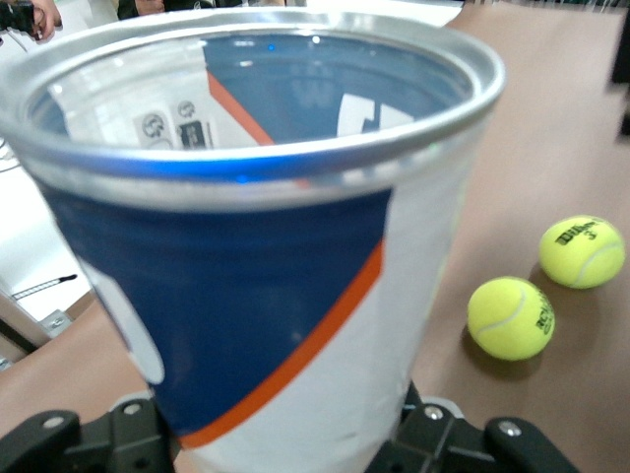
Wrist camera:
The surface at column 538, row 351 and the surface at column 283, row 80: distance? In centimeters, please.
30.9
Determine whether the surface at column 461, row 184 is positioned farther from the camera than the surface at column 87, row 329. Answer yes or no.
No
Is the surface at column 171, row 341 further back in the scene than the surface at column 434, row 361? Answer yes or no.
No
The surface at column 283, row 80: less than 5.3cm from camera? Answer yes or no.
No
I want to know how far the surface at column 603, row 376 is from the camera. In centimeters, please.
32.1
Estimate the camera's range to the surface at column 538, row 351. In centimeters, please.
31.7
